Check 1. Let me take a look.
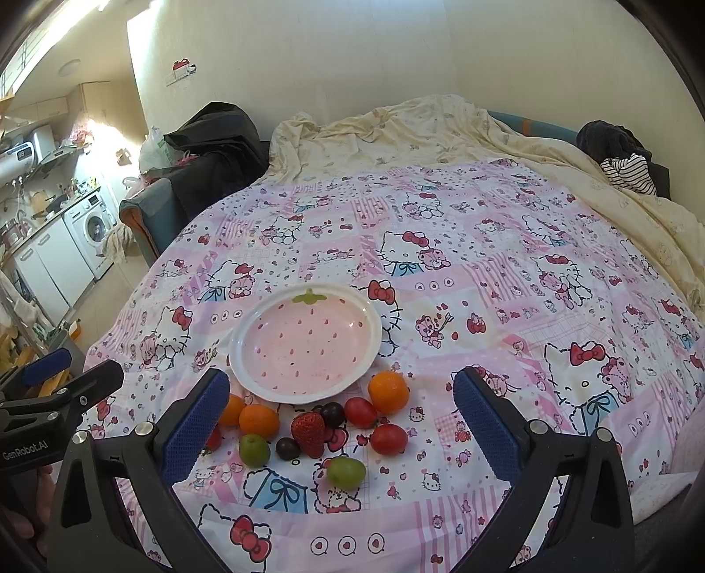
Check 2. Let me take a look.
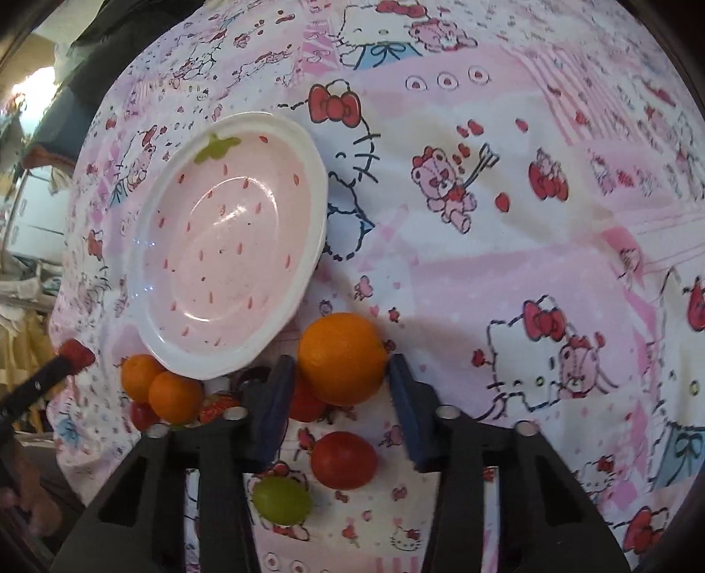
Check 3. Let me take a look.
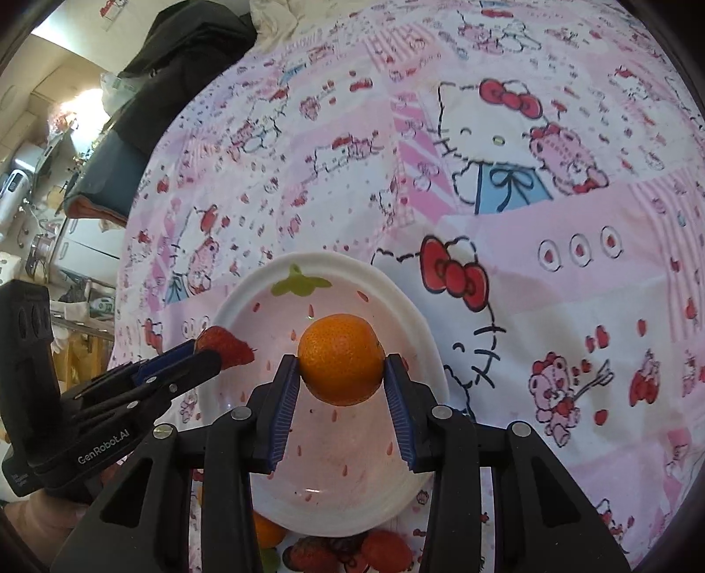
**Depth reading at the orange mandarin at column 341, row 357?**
From the viewpoint of this photo, the orange mandarin at column 341, row 357 is 11.2 centimetres away.

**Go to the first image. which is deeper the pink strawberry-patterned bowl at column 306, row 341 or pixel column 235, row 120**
Of the pink strawberry-patterned bowl at column 306, row 341 and pixel column 235, row 120, the more remote from the camera is pixel column 235, row 120.

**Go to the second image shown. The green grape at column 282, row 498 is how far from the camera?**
Along the camera's viewing axis, the green grape at column 282, row 498 is 11.5 centimetres out.

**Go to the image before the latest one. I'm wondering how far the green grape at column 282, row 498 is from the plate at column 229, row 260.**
The plate at column 229, row 260 and the green grape at column 282, row 498 sit about 16.1 centimetres from each other.

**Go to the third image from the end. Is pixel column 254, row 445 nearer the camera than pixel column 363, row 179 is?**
yes

